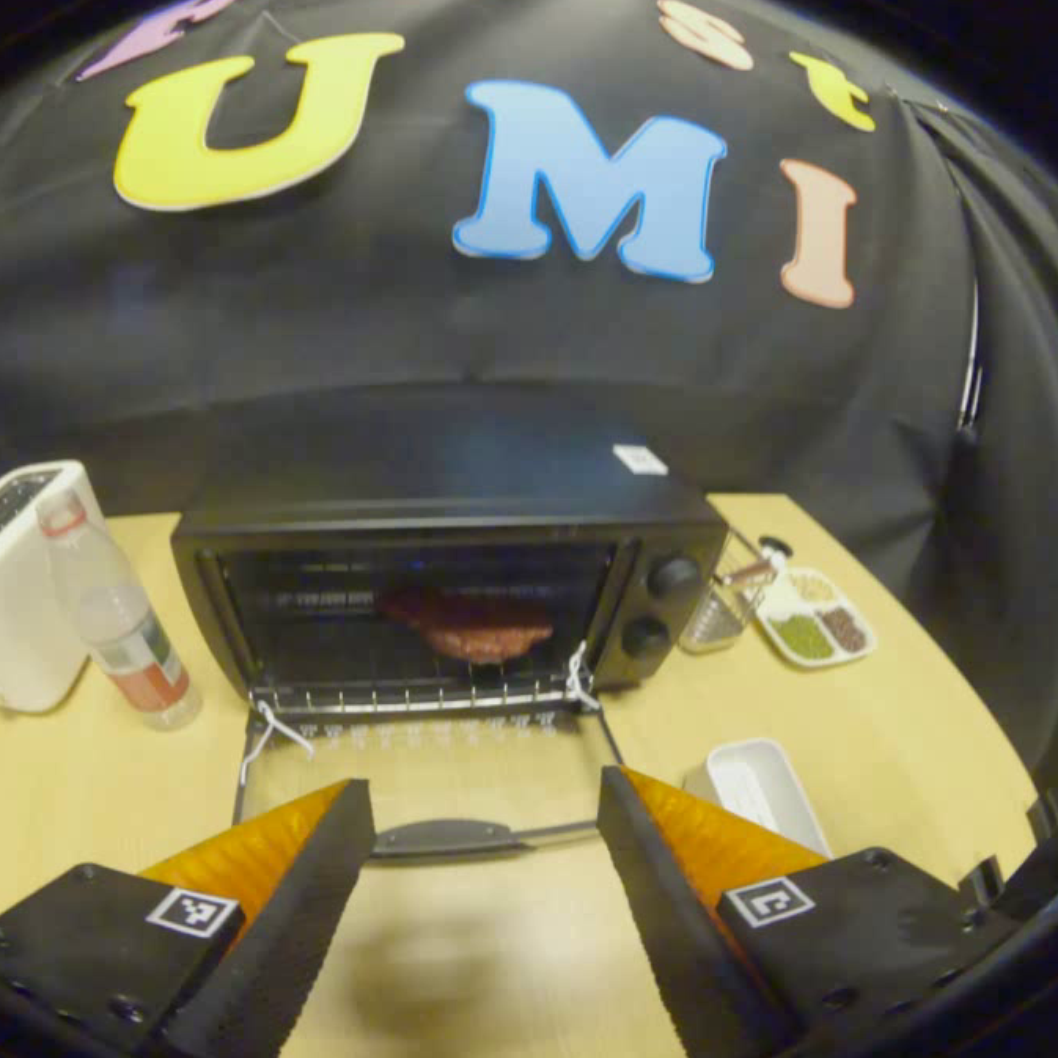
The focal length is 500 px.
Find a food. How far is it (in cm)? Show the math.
Location: (480, 629)
Opposite edges: (391, 618), (546, 638)
Size in the image = sqrt((546 - 391)^2 + (638 - 618)^2) = 156 px
Real size ≈ 11.7 cm
Distance from the camera = focal length * real size / size in the image = 500 * 11.7 / 156 = 37.5 cm
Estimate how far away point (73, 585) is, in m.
0.24
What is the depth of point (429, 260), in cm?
47.2
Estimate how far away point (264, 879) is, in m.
0.08
